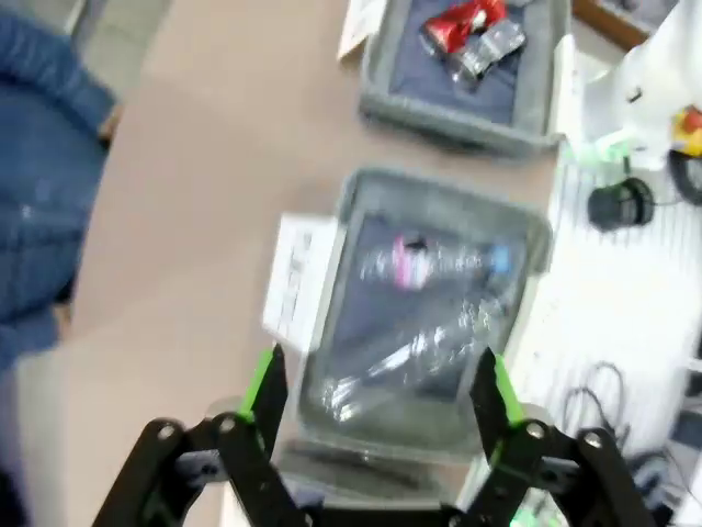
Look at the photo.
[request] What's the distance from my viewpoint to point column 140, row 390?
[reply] 0.474 m from the camera.
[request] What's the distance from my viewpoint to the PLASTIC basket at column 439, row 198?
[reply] 0.407 m from the camera.
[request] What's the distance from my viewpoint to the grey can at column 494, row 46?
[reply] 0.416 m from the camera.
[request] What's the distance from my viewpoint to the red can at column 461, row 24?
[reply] 0.407 m from the camera.
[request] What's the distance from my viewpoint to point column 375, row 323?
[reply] 0.461 m from the camera.
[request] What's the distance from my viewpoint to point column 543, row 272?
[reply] 0.376 m from the camera.
